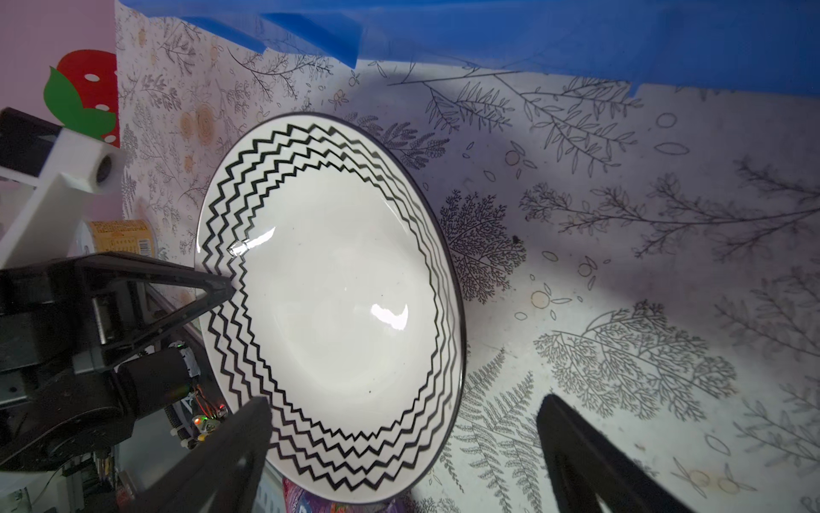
The sideways correction needed to align the end effector with the zigzag-rimmed plate at (337, 330) is 48 millimeters to the left.
In the gripper's forward direction, the gap from the tips to the zigzag-rimmed plate at (337, 330) measures 103 millimeters.
